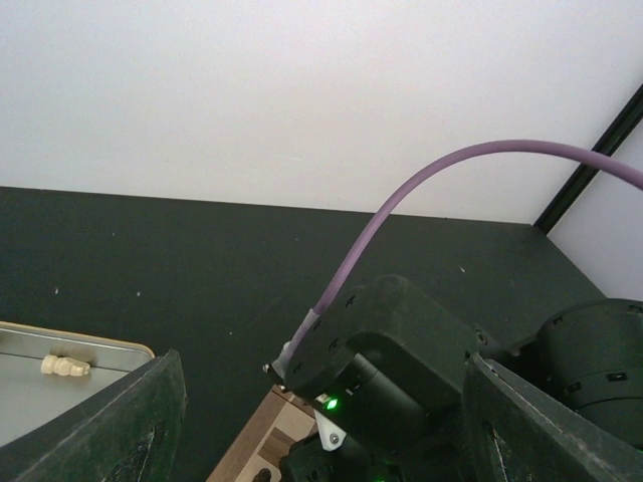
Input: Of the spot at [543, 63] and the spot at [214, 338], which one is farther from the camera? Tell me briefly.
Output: It would be the spot at [543, 63].
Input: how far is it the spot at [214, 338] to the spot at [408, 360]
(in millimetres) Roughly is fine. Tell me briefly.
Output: approx 352mm
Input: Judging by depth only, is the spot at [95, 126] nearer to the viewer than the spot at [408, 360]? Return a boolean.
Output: false
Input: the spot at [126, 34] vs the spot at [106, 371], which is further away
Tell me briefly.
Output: The spot at [126, 34] is further away.
